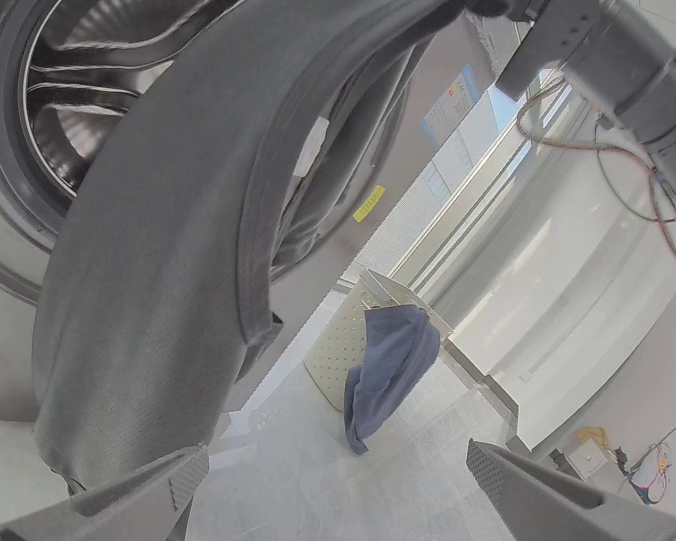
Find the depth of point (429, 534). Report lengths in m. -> 0.451 m.
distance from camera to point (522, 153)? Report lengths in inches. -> Roughly 72.0 in from the viewpoint.
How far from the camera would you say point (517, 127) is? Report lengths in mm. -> Maybe 1737 mm.
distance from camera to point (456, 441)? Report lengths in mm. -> I'd estimate 993 mm.
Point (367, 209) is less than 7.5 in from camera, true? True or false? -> false
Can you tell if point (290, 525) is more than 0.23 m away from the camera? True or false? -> true
